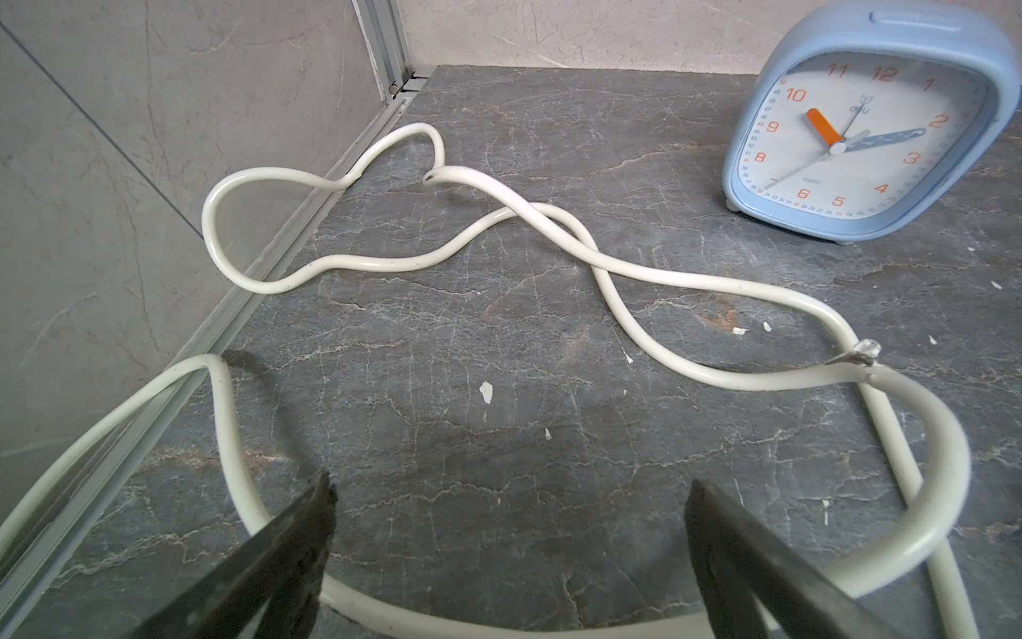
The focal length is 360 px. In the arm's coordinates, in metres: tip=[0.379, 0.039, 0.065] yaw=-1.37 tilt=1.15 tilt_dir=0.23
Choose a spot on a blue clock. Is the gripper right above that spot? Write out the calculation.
Blue clock: at (885, 96)
Going straight down, the gripper lands at: (517, 539)
Error right in the image ≈ 0.169 m
Error up in the image ≈ 0.144 m
Image right, in the arm's axes = (cos(yaw), sin(yaw)) = (cos(-1.37), sin(-1.37)) = (0.199, -0.980)
Image up, in the arm's axes = (-sin(yaw), cos(yaw)) = (0.980, 0.199)
Move = error right × image right + error up × image up = 0.169 × (0.199, -0.980) + 0.144 × (0.980, 0.199) = (0.175, -0.137) m
Goal = tip + move = (0.379, 0.039) + (0.175, -0.137) = (0.554, -0.098) m
Length of the move = √(0.175² + (-0.137)²) = 0.222 m
Lined up (within 0.02 m)? 0.222 ≥ 0.02, so no
